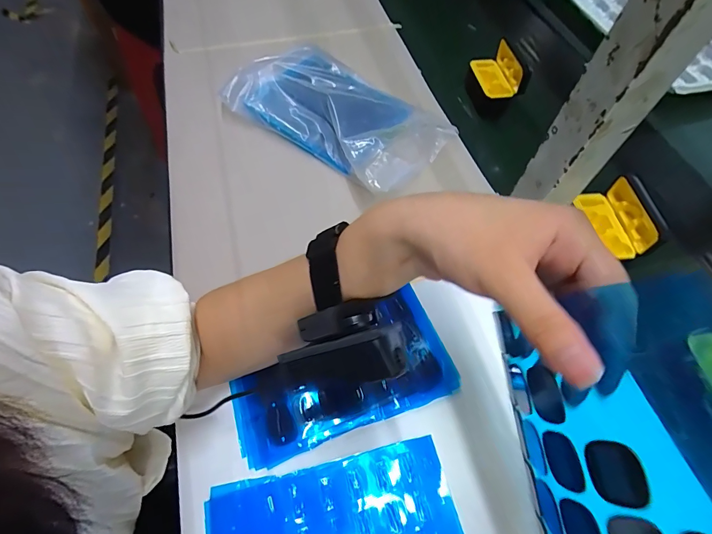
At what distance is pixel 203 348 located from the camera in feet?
0.882

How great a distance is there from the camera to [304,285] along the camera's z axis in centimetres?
23.8

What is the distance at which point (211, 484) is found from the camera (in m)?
0.288

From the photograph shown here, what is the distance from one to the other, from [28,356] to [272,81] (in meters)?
0.464

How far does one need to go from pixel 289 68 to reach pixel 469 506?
0.561 m

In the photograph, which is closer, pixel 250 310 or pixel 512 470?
pixel 250 310

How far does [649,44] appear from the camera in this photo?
22.6cm

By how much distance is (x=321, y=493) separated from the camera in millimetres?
290

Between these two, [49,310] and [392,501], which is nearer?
[49,310]

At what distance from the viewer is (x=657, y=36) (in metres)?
0.220

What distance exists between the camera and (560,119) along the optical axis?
30.6 cm

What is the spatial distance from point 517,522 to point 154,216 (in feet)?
4.883

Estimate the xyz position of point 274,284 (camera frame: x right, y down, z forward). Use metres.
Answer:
(-0.054, 0.012, 0.248)

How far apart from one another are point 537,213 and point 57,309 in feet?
0.803

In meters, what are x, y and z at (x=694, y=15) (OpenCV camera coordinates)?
(0.188, -0.139, 0.206)

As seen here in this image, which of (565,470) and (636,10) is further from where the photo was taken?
(636,10)

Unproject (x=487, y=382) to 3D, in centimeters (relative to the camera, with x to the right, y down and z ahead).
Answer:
(11.6, 10.1, 32.6)

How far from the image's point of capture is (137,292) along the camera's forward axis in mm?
240

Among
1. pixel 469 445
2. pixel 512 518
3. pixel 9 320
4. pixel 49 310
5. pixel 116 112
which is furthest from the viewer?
pixel 116 112

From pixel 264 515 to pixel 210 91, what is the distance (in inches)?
22.39

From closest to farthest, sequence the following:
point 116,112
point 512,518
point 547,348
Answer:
point 547,348 → point 512,518 → point 116,112

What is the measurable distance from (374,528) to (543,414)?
18.5 cm

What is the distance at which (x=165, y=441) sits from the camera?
291mm
